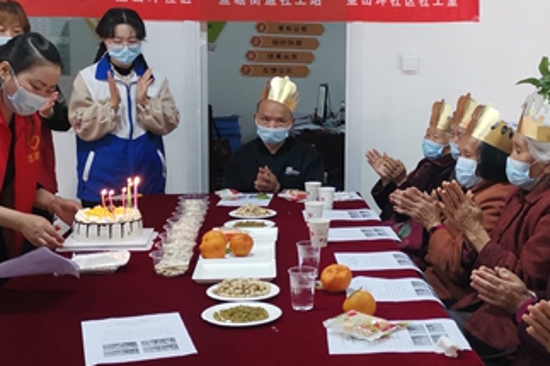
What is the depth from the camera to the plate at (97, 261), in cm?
235.7
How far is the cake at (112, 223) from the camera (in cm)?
273.5
